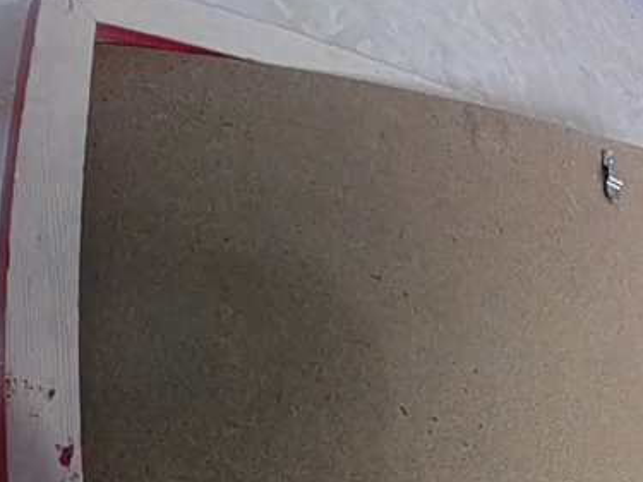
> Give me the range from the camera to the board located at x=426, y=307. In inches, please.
6.4 in.
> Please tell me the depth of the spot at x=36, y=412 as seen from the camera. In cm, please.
10.0 cm.
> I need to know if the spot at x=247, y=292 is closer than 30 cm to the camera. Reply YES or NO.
YES.
